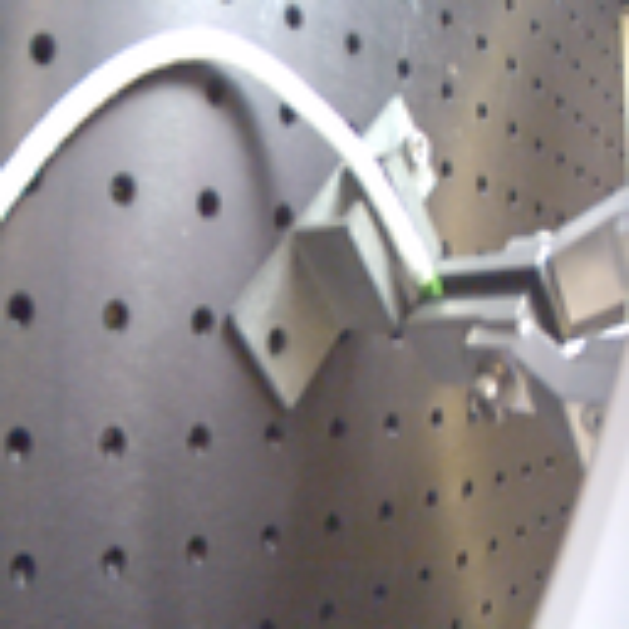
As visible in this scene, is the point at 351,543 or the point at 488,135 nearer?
the point at 351,543

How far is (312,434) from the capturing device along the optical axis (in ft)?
0.53

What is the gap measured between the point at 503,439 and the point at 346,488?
0.311ft

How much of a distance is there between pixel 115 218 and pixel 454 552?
0.553 ft

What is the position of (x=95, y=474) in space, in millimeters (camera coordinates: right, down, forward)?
(-56, 30, 120)

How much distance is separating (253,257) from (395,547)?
10.0 centimetres

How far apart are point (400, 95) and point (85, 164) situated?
112 mm

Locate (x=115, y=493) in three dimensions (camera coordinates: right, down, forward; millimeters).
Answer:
(-53, 34, 124)

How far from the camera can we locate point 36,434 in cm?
11.1

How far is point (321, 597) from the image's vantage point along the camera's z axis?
6.53 inches

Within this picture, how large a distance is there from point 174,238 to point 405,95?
96mm

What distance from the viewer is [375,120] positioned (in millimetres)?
171

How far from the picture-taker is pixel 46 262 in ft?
0.37

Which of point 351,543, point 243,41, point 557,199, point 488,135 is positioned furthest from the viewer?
point 557,199

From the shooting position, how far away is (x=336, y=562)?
169 mm

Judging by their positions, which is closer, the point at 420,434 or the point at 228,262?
the point at 228,262

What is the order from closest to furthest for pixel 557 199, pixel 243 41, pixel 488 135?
pixel 243 41 < pixel 488 135 < pixel 557 199

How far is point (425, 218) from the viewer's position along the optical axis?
148 millimetres

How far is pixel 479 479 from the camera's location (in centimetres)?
21.6

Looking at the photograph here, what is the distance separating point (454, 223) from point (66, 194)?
143 millimetres

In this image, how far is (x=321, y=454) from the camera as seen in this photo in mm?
164

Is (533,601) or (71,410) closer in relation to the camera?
(71,410)

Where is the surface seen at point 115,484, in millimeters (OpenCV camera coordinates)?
(-52, 32, 124)
